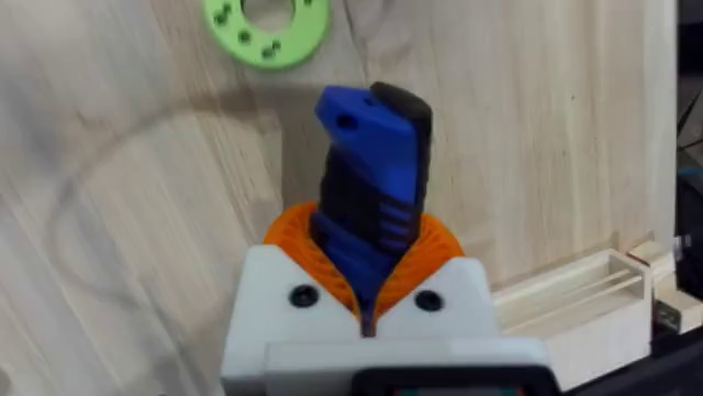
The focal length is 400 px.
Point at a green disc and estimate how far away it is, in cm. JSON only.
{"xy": [271, 50], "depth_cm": 29.1}
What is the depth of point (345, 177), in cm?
16.6
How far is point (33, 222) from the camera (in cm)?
29.7
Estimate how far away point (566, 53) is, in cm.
37.1
